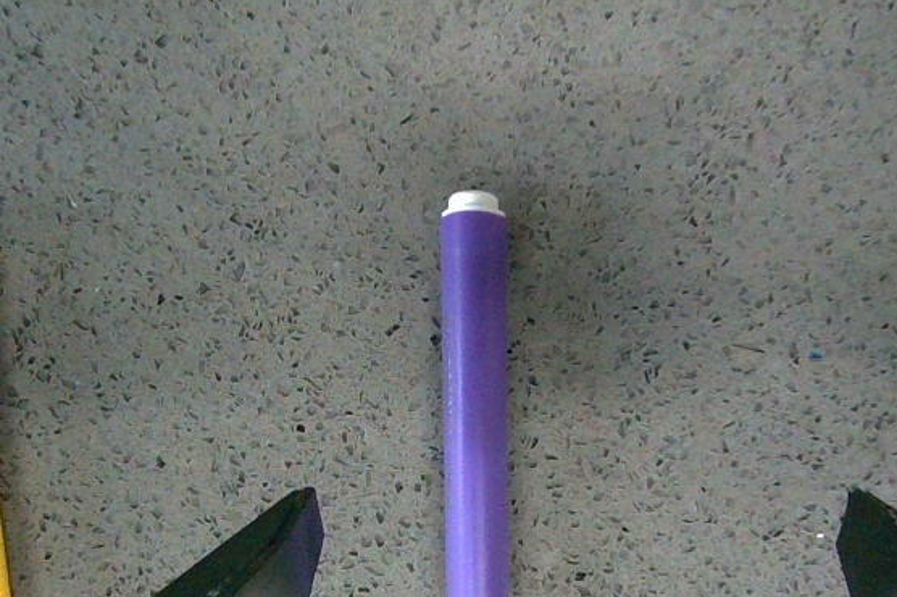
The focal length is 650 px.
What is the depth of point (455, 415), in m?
0.15
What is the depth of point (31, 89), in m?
0.16
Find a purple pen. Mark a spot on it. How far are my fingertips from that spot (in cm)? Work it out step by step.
Where the fingertips would meet: at (572, 516), depth ≈ 10.2 cm
Purple pen: at (475, 233), depth ≈ 14.7 cm
Ahead = object depth - fingertip depth = 14.7 - 10.2 = 4.5 cm
Right of the fingertips ≈ -1.8 cm
Down from the fingertips ≈ -5.5 cm
Distance = √(ahead² + right² + down²) = √(4.5² + (-1.8)² + (-5.5)²) = 7.3 cm
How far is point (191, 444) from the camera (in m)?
0.16
